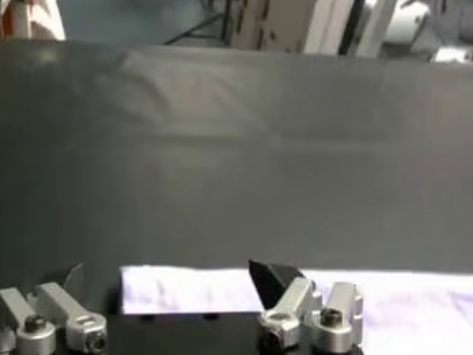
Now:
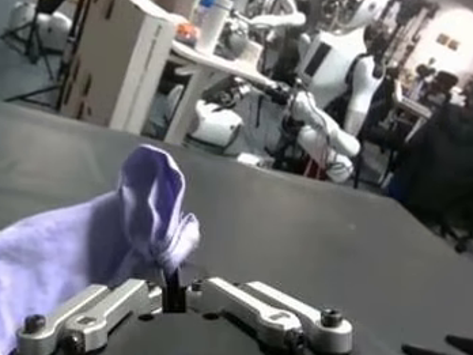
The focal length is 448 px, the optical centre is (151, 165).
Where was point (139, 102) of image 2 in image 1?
[336, 16]
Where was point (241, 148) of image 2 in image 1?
[431, 43]
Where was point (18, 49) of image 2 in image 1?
out of view
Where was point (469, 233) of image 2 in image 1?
out of view
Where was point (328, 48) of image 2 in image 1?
out of view
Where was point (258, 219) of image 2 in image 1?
out of view
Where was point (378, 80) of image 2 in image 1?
out of view
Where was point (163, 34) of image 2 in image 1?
out of view
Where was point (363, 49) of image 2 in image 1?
out of view
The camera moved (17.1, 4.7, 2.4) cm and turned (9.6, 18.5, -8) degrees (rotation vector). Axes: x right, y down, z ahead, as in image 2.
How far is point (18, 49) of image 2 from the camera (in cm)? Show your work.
Same point in image 1: out of view, so can't triangulate
Depth ≈ 339.4 cm
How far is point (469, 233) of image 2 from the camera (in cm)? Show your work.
Same point in image 1: out of view, so can't triangulate
Depth ≈ 292.3 cm
